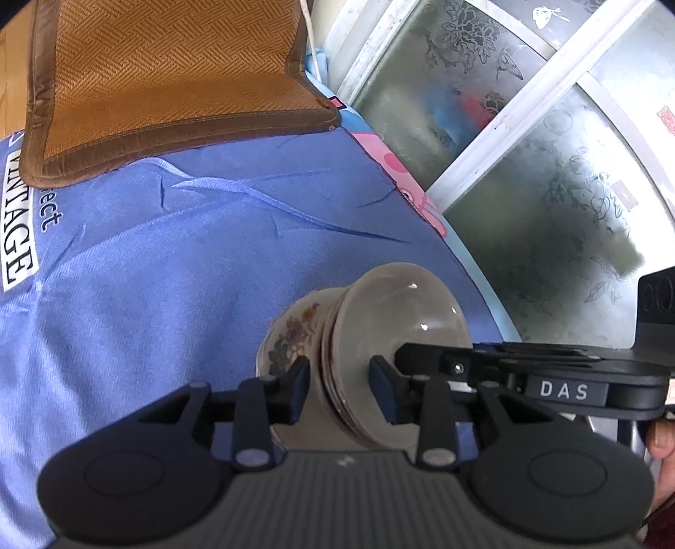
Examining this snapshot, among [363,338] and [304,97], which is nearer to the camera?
[363,338]

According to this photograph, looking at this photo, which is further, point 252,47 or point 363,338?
point 252,47

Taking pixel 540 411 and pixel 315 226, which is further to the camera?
pixel 315 226

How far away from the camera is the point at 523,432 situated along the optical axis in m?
0.062

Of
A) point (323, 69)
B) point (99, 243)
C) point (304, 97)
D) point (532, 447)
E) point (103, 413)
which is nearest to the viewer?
point (532, 447)

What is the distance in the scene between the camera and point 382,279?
150mm

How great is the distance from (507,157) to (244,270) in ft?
1.157

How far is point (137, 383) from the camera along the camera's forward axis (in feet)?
0.461

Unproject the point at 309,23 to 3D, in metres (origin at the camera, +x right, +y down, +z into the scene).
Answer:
(-0.050, -0.380, 0.328)

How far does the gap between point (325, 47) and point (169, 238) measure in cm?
46.3

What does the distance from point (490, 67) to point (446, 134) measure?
13.4 cm

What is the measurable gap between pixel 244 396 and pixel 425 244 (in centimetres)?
25.0

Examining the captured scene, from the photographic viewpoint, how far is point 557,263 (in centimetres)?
34.6

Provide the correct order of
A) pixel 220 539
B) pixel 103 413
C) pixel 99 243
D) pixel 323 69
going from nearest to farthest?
pixel 220 539, pixel 103 413, pixel 99 243, pixel 323 69

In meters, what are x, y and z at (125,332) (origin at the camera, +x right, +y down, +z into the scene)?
(-0.126, 0.024, 0.149)

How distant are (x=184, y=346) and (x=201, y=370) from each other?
17 millimetres

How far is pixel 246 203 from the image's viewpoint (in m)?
0.222

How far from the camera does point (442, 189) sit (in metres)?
0.415

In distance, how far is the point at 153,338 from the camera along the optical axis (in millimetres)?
155

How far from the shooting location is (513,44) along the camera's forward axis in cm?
27.7

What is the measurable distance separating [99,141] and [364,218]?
0.254m

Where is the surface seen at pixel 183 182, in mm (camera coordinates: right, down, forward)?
(-121, -80, 204)

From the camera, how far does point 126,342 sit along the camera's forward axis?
147 mm
